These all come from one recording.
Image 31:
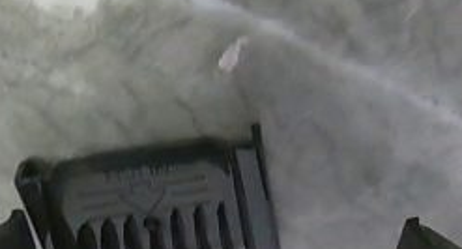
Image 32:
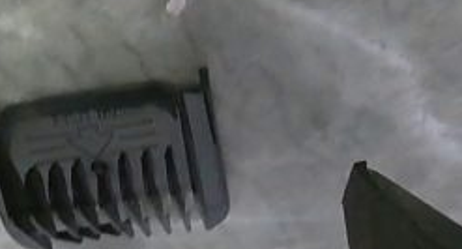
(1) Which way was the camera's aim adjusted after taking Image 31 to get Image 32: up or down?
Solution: down
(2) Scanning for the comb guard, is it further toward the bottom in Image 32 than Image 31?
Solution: no
